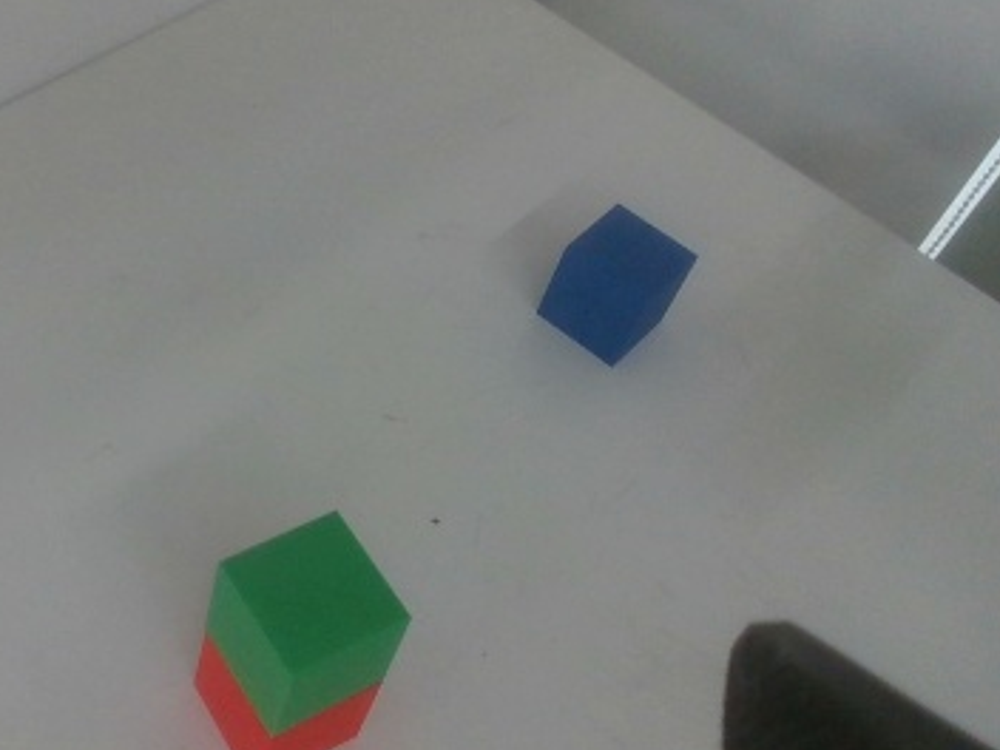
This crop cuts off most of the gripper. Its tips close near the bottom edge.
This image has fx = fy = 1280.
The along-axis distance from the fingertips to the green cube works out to 26 cm.
